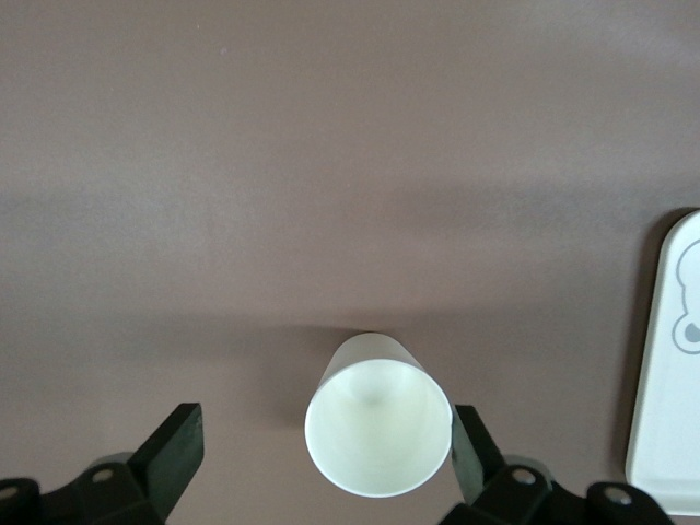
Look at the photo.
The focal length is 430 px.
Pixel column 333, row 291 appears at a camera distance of 294 millimetres.
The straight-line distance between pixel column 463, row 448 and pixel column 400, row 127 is 209 millimetres.
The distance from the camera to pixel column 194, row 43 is 271 millimetres.
